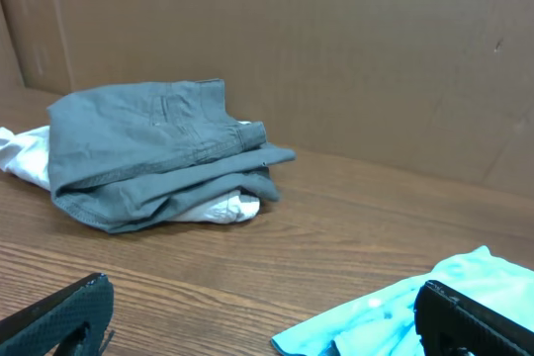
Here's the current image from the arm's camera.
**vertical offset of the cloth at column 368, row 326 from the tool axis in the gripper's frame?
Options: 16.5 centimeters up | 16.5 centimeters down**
16.5 centimeters down

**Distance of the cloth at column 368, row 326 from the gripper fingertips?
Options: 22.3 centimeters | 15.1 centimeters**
22.3 centimeters

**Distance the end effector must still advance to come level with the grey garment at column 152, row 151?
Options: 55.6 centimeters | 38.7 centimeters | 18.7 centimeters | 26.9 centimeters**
26.9 centimeters

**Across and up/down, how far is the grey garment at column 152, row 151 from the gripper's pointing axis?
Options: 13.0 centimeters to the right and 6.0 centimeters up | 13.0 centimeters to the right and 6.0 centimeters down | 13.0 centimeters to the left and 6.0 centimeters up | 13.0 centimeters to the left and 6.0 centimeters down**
13.0 centimeters to the left and 6.0 centimeters down

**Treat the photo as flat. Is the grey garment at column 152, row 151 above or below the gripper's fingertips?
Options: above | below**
above

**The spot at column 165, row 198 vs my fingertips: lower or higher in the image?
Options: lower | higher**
higher

